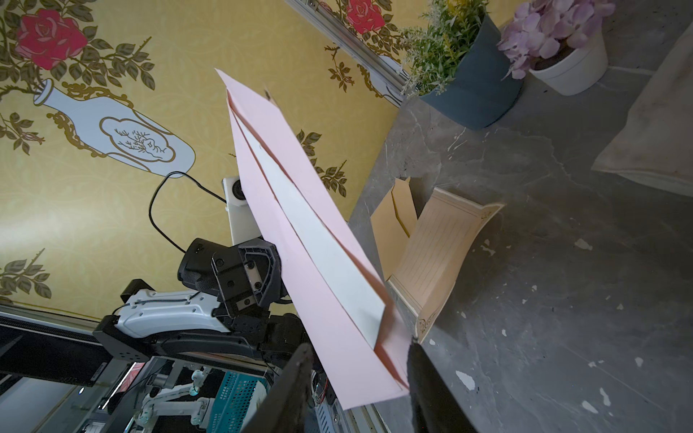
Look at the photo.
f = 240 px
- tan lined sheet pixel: (439, 248)
